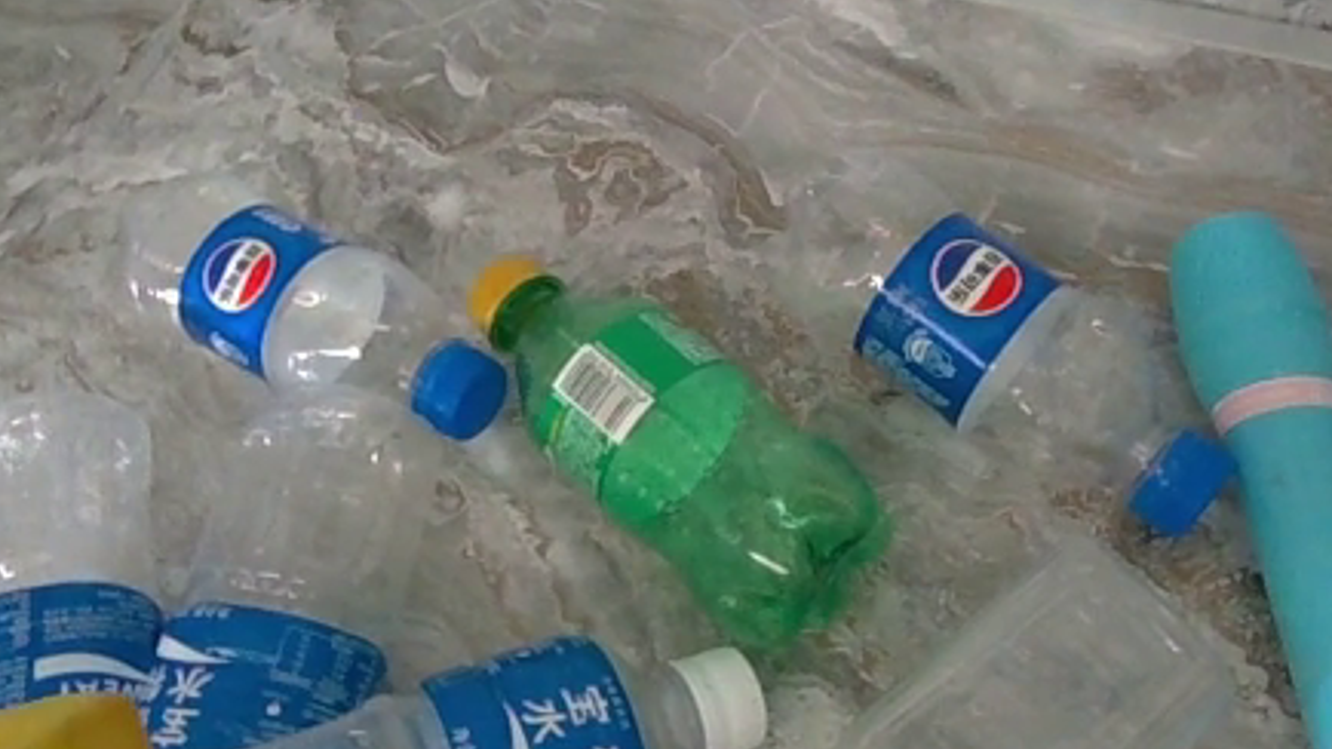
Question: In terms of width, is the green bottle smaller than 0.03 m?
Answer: No.

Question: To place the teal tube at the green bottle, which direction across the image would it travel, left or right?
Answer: Left.

